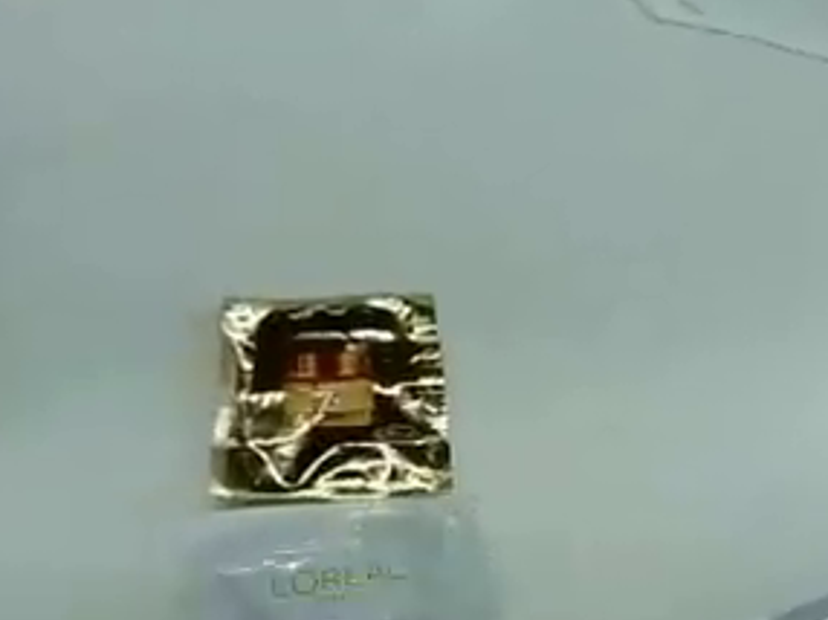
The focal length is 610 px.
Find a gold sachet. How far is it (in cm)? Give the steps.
Pixel: (334, 412)
Edge pixels: (230, 400), (445, 395)
Span in pixels = sqrt((445 - 230)^2 + (400 - 395)^2) = 215 px
True span ≈ 6.0 cm
Depth = focal length * true span / span in pixels = 610 * 6.0 / 215 = 17.0 cm
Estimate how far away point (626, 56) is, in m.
0.255
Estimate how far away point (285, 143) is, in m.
0.219
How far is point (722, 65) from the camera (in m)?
0.260
